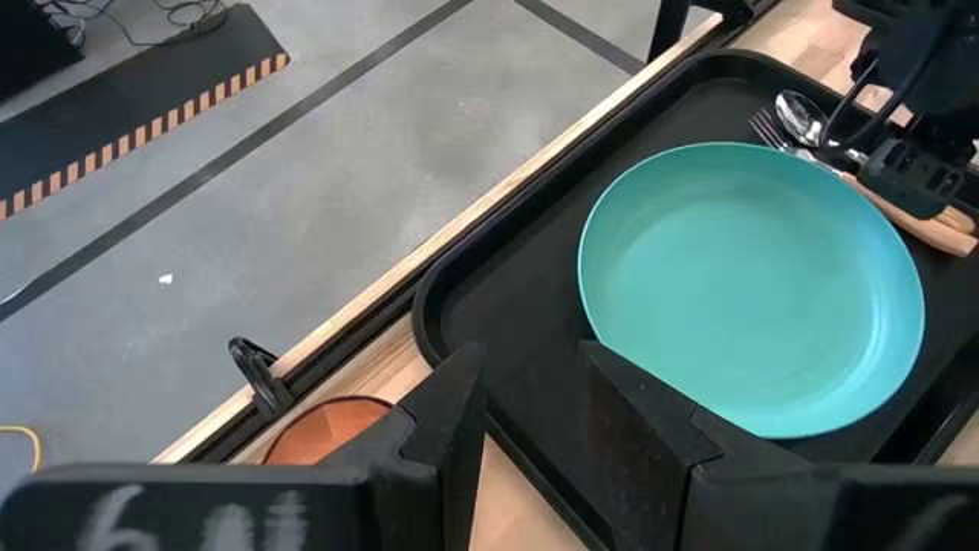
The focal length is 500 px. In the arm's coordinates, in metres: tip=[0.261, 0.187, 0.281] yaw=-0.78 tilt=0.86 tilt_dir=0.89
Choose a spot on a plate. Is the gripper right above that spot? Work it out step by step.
Plate: pixel (750, 283)
Going straight down, the gripper lands at: (554, 496)
Offset right in the picture ≈ 0.173 m
Offset up in the picture ≈ 0.160 m
Picture right, in the arm's axes = (cos(yaw), sin(yaw)) = (cos(-0.78), sin(-0.78)) = (0.711, -0.703)
Picture up, in the arm's axes = (-sin(yaw), cos(yaw)) = (0.703, 0.711)
Move = offset right × picture right + offset up × picture up = 0.173 × (0.711, -0.703) + 0.160 × (0.703, 0.711) = (0.235, -0.008) m
New position = tip + move = (0.261, 0.187) + (0.235, -0.008) = (0.496, 0.179) m
Length of the move = √(0.235² + (-0.008)²) = 0.235 m
Lined up (within 0.02 m)? 0.235 ≥ 0.02, so no
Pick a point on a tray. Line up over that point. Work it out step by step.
Tray: pixel (497, 293)
Going straight down, the gripper lands at: (554, 496)
Offset right in the picture ≈ -0.039 m
Offset up in the picture ≈ 0.166 m
Picture right, in the arm's axes = (cos(yaw), sin(yaw)) = (cos(-0.78), sin(-0.78)) = (0.711, -0.703)
Picture up, in the arm's axes = (-sin(yaw), cos(yaw)) = (0.703, 0.711)
Move = offset right × picture right + offset up × picture up = -0.039 × (0.711, -0.703) + 0.166 × (0.703, 0.711) = (0.089, 0.145) m
New position = tip + move = (0.261, 0.187) + (0.089, 0.145) = (0.350, 0.332) m
Length of the move = √(0.089² + 0.145²) = 0.170 m
Lined up to begin with (within 0.02 m)? 0.170 ≥ 0.02, so no
